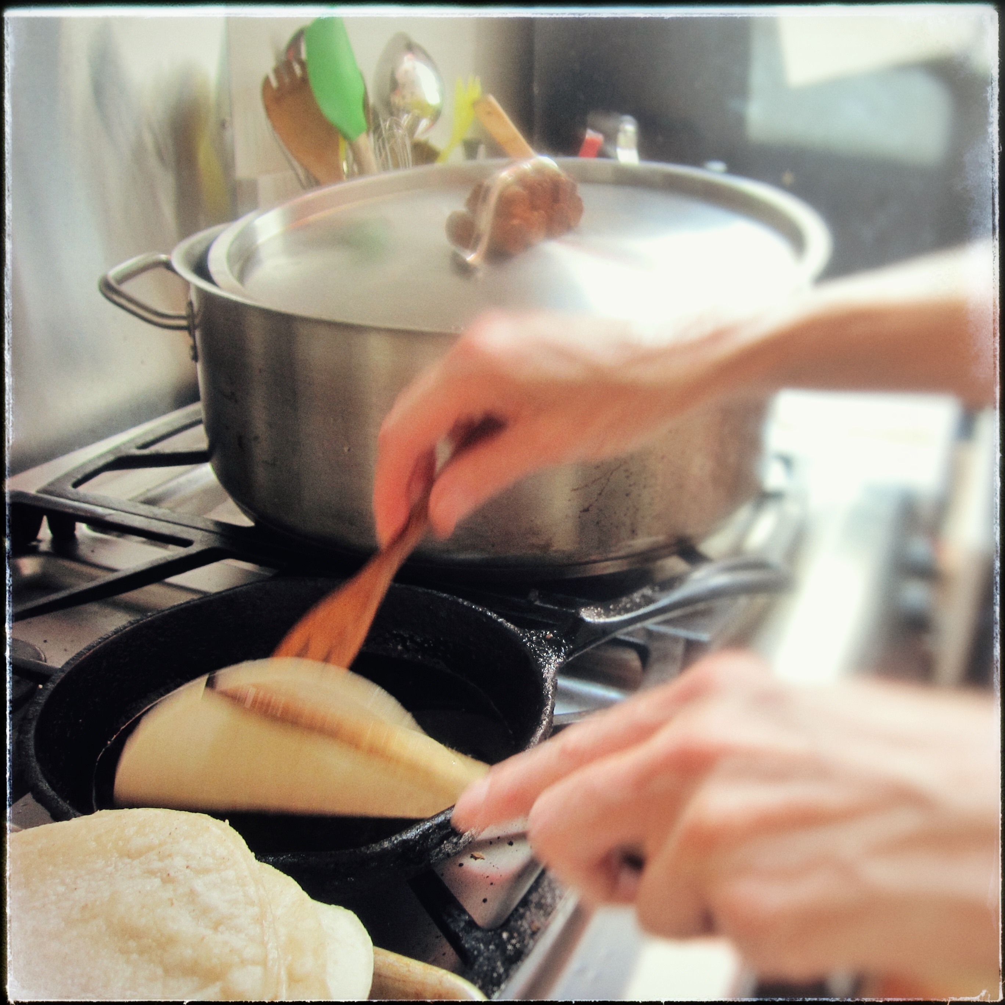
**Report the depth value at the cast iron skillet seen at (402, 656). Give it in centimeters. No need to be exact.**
71 cm or so.

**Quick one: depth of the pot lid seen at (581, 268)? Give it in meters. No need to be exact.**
It's 0.76 m away.

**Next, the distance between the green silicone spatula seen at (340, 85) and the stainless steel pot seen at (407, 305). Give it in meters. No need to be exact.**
It comes to 0.27 m.

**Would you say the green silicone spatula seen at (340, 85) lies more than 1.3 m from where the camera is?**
No

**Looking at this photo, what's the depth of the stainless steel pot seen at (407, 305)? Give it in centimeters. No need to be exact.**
About 74 cm.

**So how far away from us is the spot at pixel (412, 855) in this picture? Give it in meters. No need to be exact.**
The spot at pixel (412, 855) sits about 0.53 m away.

